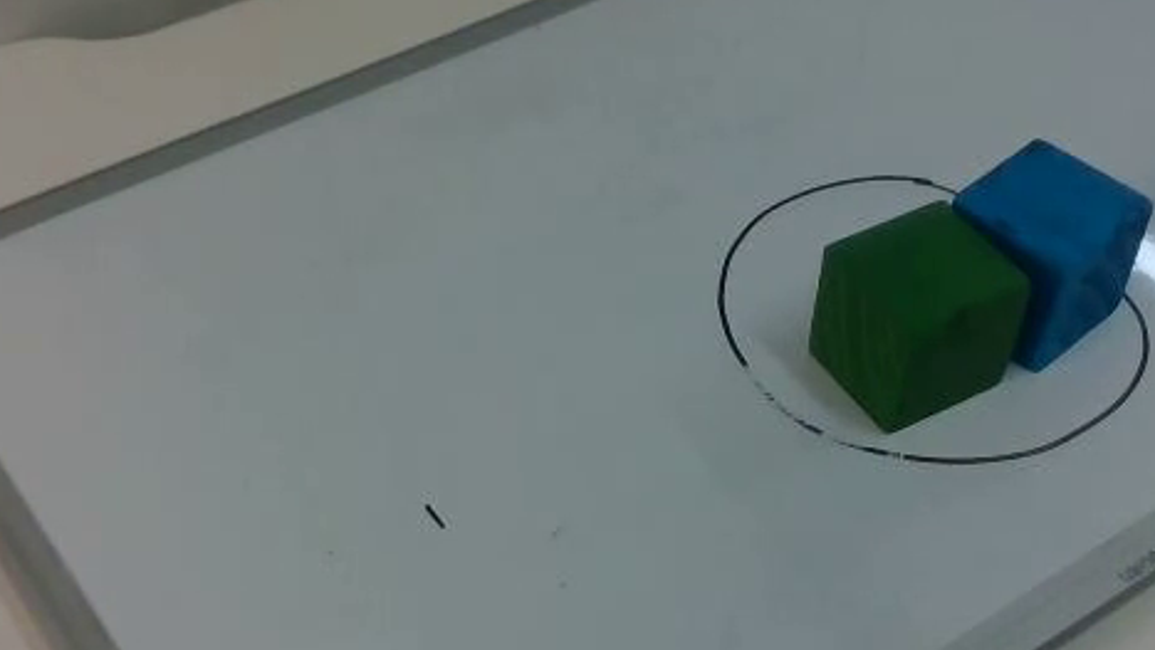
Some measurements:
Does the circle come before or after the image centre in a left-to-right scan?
after

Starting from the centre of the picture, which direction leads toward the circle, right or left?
right

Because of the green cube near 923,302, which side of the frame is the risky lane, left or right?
right

